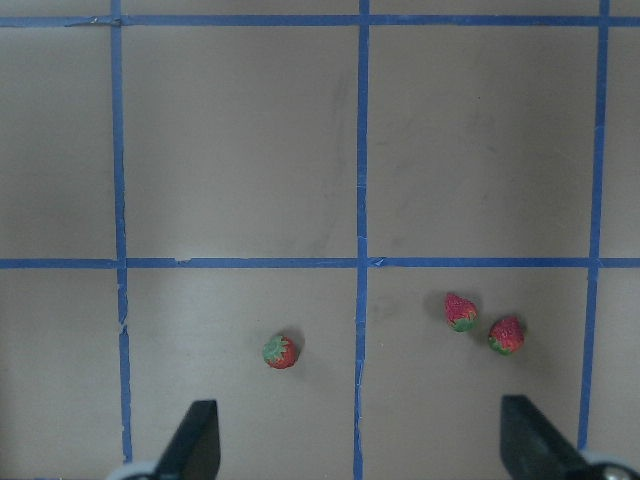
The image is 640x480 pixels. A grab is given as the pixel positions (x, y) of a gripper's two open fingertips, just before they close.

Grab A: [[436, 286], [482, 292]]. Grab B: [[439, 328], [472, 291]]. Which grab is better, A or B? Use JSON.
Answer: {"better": "B", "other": "slips"}

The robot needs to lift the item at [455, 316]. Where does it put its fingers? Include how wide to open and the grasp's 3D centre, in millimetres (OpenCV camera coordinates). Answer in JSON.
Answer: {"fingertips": [[433, 309], [480, 313]], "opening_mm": 47, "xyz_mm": [135, 70, 463]}

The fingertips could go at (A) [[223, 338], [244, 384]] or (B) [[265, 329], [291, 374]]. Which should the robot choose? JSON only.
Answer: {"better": "B", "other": "misses"}

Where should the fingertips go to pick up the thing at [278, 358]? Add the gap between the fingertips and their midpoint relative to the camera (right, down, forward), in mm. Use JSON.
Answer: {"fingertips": [[254, 341], [306, 355]], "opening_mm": 54, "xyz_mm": [-41, 108, 467]}

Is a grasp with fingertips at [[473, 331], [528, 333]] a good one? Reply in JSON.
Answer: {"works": true}

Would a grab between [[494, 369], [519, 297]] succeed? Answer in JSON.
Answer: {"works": true}

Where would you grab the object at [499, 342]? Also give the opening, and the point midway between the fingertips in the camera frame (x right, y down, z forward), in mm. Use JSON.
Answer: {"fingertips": [[478, 317], [522, 351]], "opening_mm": 57, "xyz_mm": [180, 94, 466]}

